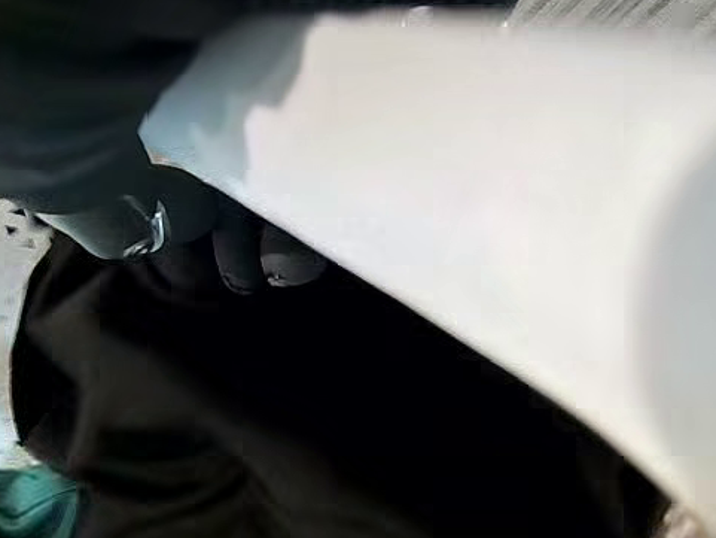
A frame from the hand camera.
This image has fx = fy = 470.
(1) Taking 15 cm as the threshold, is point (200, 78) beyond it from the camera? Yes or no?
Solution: No.
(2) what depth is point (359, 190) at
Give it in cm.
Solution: Roughly 6.2 cm.
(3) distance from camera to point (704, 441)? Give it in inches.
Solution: Roughly 2.1 in.
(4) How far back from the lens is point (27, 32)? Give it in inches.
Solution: Roughly 1.8 in.
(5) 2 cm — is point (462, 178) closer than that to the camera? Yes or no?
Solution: No.
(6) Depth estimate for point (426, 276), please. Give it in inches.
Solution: Roughly 2.5 in.
